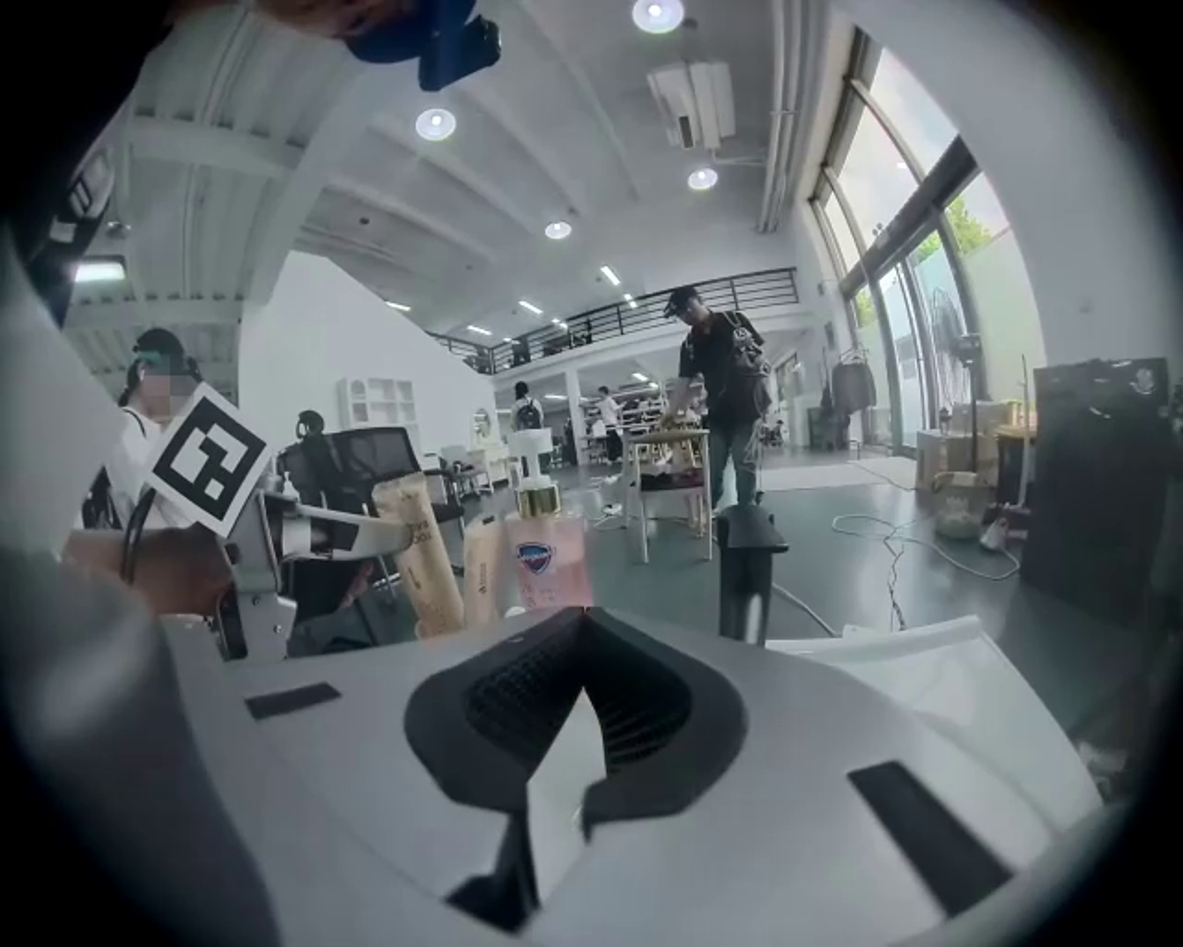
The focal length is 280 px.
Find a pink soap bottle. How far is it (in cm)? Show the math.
Pixel: (544, 533)
Edges: (505, 523), (580, 516)
Span in the image = sqrt((580 - 505)**2 + (523 - 516)**2) = 75 px
Real span ~ 6.6 cm
Depth = focal length * real span / span in the image = 280 * 6.6 / 75 = 24.6 cm
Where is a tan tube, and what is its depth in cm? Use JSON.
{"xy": [400, 502], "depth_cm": 21.0}
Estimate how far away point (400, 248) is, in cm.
456.2
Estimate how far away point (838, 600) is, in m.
0.82
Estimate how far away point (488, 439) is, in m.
5.00
